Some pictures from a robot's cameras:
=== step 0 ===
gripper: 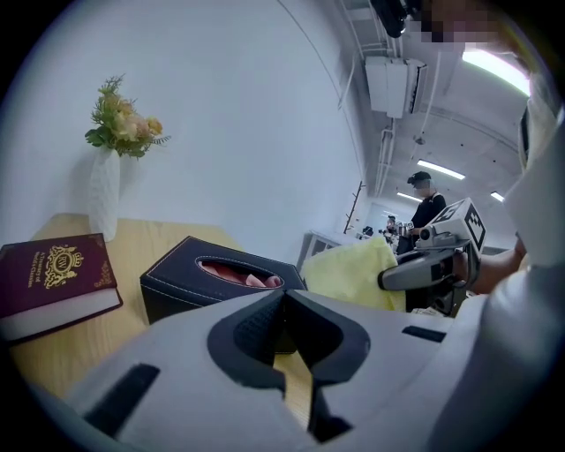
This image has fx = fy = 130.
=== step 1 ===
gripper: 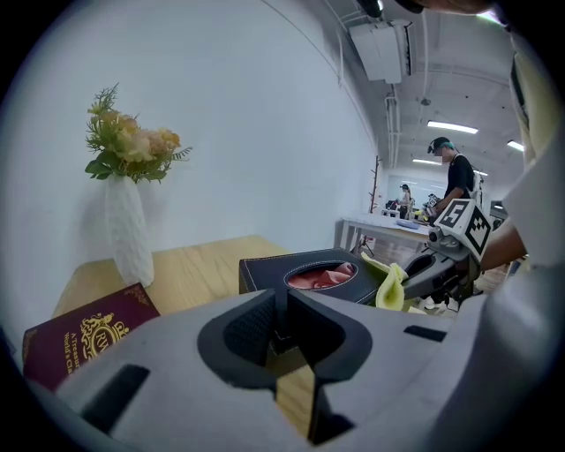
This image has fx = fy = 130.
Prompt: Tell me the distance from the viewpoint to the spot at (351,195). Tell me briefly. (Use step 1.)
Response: 135.7 centimetres from the camera.

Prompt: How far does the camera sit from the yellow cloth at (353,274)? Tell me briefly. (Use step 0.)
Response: Approximately 14.3 centimetres.

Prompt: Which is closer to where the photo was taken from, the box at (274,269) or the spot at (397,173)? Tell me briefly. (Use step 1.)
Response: The box at (274,269), by the look of it.

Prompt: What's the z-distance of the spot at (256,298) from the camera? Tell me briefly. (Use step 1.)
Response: It's about 9.0 centimetres away.

